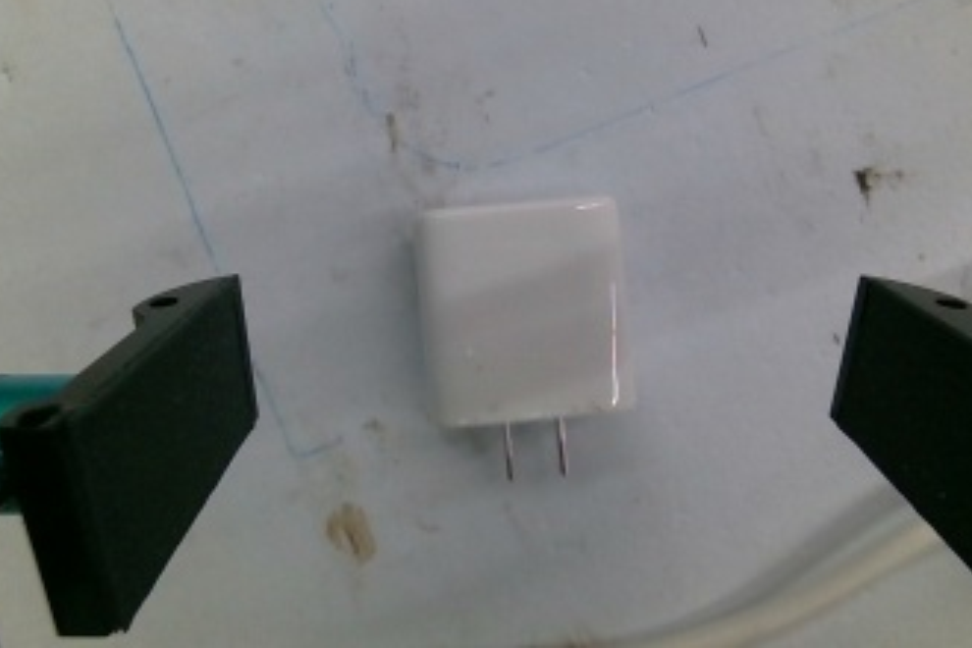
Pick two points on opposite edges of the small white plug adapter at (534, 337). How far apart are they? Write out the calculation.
Actual size ~ 4.3 cm
Edge pixels: (425, 347), (615, 331)
Size in the image = sqrt((615 - 425)**2 + (347 - 331)**2) = 191 px
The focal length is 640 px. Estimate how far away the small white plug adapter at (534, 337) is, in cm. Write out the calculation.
Distance from the camera = focal length * actual size / size in the image = 640 * 4.3 / 191 = 14.4 cm
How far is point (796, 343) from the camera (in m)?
0.168
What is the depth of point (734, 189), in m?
0.169
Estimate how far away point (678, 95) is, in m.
0.169
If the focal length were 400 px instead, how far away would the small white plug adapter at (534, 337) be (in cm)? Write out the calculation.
Distance from the camera = focal length * actual size / size in the image = 400 * 4.3 / 191 = 9.0 cm
